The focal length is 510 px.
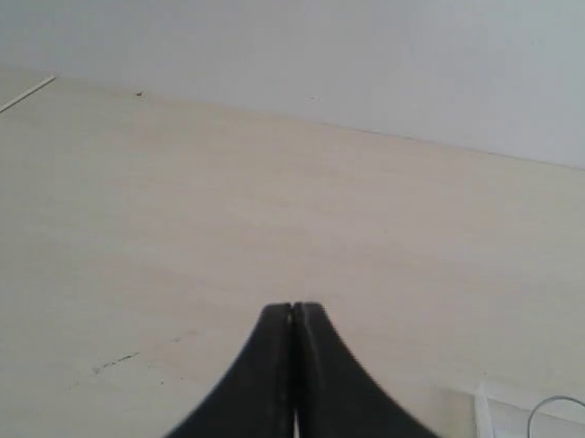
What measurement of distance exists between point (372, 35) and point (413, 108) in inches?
4.26

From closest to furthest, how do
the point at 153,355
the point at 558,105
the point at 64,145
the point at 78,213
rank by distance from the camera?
the point at 153,355 < the point at 78,213 < the point at 64,145 < the point at 558,105

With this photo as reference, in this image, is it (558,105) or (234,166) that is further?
(558,105)

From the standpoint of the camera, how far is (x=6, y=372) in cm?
31.1

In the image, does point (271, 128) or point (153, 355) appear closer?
point (153, 355)

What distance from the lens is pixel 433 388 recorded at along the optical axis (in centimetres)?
34.4

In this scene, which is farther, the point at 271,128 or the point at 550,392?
the point at 271,128

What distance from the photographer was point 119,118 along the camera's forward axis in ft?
2.017

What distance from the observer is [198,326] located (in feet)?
1.182

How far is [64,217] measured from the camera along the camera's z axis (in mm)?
440

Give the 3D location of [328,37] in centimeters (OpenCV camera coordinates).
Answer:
(4.4, -22.3, 62.8)

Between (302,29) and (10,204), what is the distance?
38.3 cm

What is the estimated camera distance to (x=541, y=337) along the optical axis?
39.7 cm

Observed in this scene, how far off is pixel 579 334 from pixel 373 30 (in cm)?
40.1

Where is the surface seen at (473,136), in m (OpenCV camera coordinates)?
(0.236, -0.108, 0.672)

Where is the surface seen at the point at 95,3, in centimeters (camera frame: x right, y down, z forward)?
(-24.9, -27.2, 64.3)

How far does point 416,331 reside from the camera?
0.385 metres

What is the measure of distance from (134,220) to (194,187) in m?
0.076

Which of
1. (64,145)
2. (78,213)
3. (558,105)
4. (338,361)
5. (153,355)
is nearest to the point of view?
(338,361)

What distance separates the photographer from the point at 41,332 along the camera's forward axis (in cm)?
33.8

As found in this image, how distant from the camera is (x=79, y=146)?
0.546 m

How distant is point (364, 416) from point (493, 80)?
63.7 cm

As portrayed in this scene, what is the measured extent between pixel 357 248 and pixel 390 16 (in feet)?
1.015
